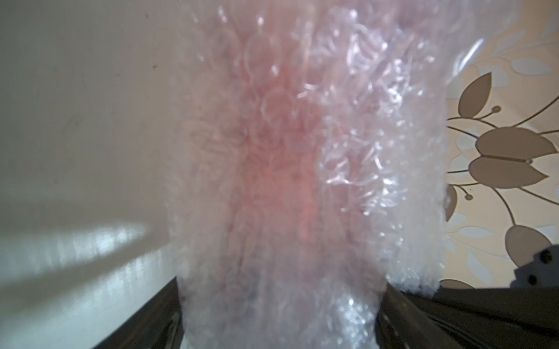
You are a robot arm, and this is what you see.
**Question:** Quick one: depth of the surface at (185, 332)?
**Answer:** 0.125 meters

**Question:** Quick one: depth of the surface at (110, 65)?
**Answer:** 0.080 meters

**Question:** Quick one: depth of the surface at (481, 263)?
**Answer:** 0.563 meters

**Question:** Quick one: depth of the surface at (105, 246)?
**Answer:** 0.092 meters

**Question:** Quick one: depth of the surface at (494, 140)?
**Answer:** 0.514 meters

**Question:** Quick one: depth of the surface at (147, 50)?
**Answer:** 0.087 meters

